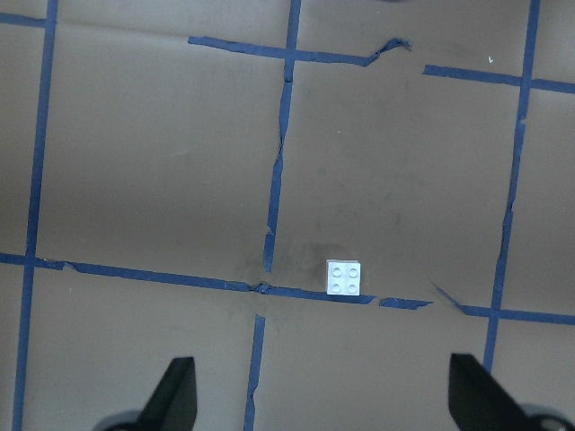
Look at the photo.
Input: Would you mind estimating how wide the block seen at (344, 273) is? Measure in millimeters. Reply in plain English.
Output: The width across the block seen at (344, 273) works out to 32 millimeters.
